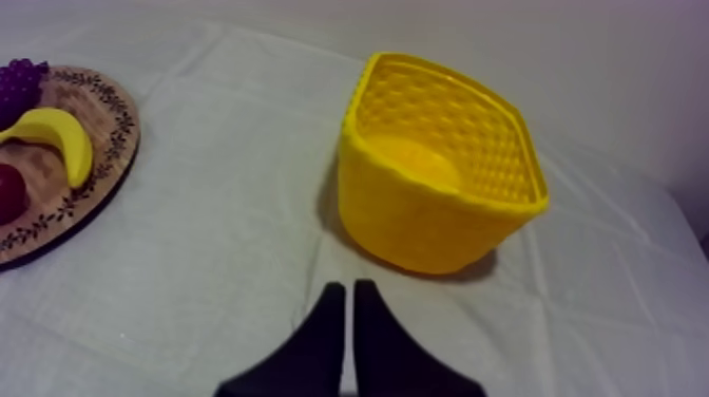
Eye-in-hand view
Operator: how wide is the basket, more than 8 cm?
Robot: yes
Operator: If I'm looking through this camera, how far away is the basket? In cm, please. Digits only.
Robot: 47.9
